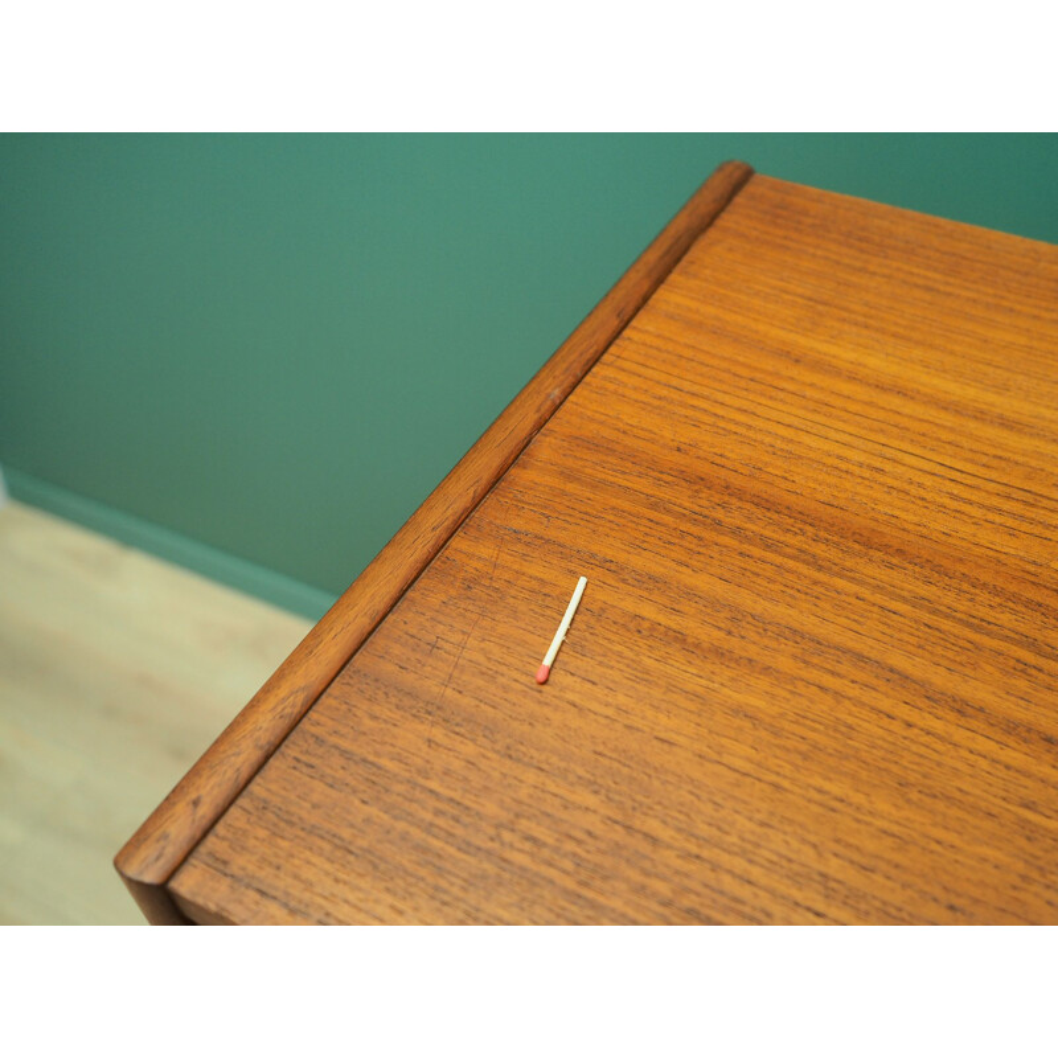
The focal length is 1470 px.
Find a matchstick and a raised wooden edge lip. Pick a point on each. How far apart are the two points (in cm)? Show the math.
Matchstick: pixel (561, 632), depth ≈ 48.4 cm
Raised wooden edge lip: pixel (394, 569), depth ≈ 50.2 cm
Difference in the image plane ≈ 6.0 cm
Depth difference = 50.2 − 48.4 = 1.8 cm
Straight-line distance = √(difference in the image plane² + depth difference²) = √(6.0² + 1.8²) = 6.3 cm
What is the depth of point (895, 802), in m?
0.447
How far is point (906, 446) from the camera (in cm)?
55.6
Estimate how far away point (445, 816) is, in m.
0.439
